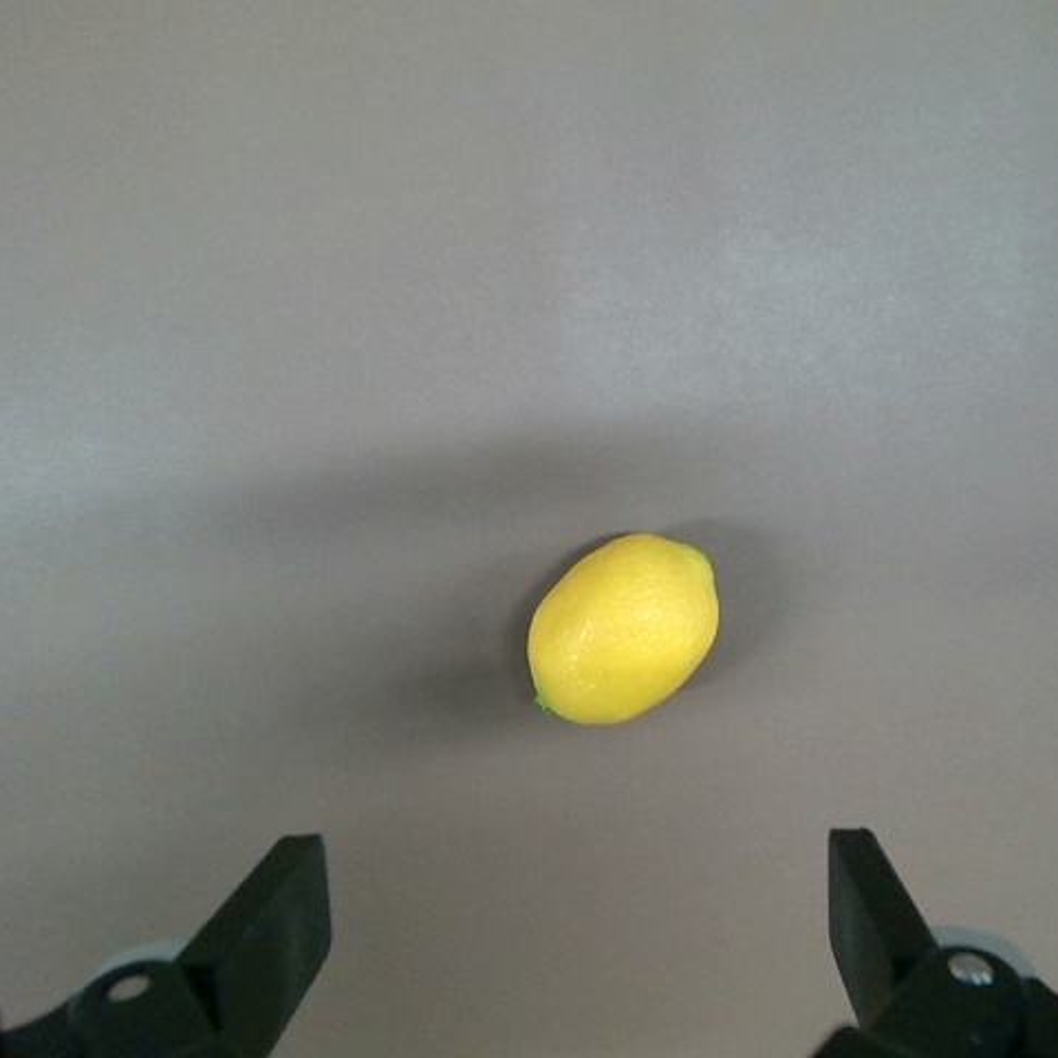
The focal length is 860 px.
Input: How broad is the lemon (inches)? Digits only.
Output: 3.4
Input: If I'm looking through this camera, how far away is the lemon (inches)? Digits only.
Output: 12.8
